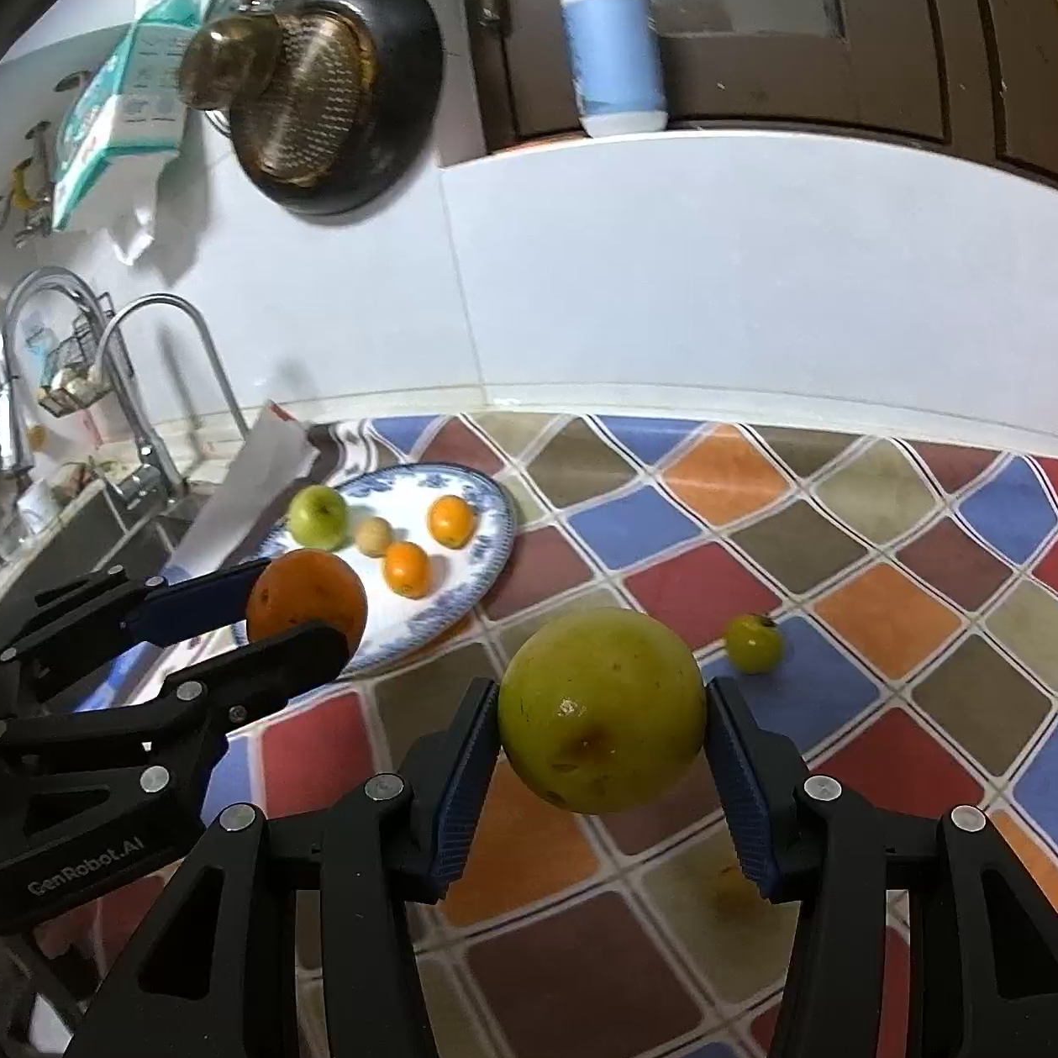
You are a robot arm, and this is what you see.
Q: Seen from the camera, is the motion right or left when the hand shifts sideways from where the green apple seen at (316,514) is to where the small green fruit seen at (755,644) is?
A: right
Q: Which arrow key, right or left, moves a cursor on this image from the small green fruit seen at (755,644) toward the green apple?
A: left
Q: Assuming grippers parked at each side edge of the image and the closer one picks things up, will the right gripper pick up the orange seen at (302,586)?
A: no
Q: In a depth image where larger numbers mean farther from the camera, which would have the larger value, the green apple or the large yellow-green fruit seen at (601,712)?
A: the green apple
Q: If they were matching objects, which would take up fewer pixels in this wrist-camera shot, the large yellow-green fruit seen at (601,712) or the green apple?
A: the green apple
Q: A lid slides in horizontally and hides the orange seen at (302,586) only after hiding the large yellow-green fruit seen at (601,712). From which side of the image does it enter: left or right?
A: right
